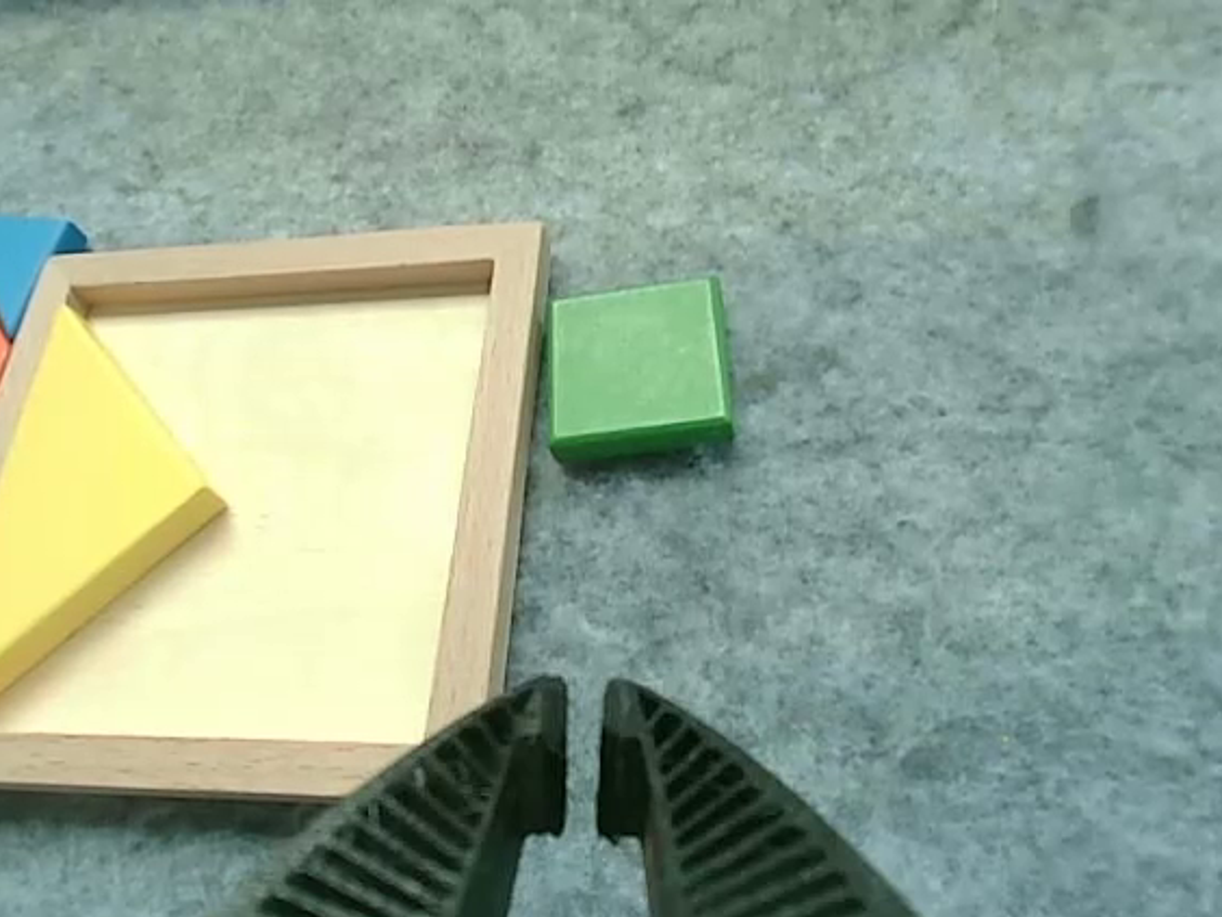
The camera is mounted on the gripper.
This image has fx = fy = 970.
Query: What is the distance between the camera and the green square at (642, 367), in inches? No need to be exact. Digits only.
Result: 7
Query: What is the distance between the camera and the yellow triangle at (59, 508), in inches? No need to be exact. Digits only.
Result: 8
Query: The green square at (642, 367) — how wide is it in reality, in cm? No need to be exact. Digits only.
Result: 3
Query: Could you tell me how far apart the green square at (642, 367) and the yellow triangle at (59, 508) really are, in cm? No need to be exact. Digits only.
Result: 12
